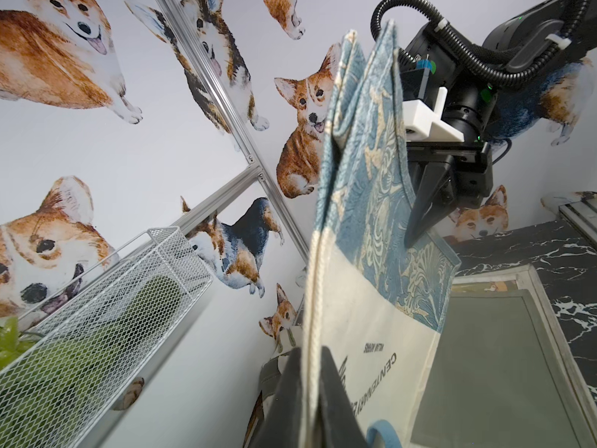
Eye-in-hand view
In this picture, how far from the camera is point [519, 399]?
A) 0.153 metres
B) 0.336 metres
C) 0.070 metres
B)
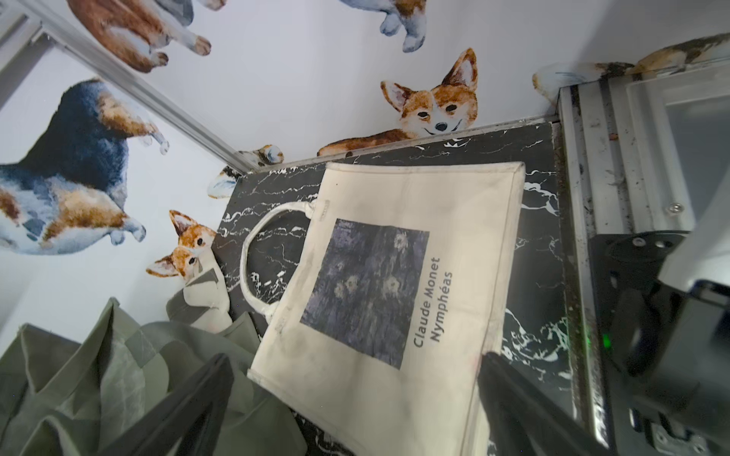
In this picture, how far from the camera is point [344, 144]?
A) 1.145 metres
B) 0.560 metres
B)
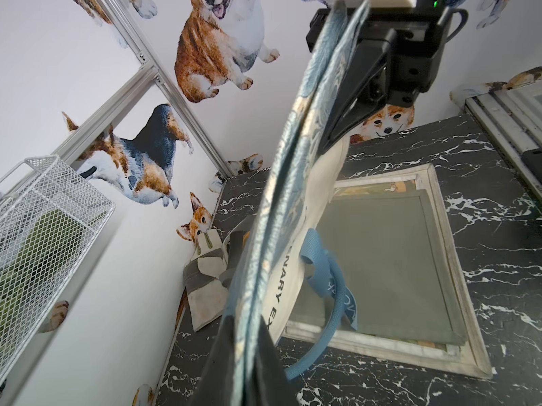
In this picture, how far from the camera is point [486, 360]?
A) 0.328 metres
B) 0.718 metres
A)
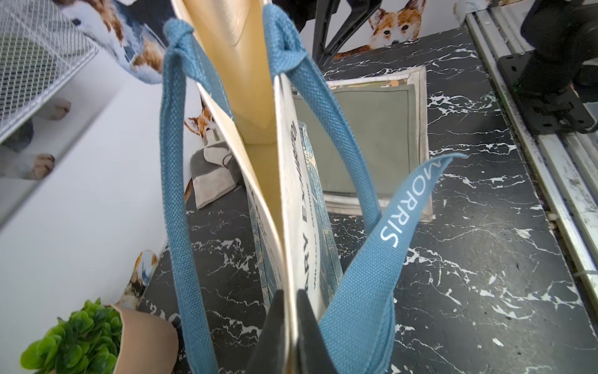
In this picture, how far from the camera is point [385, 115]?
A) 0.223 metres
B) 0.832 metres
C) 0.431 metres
C)
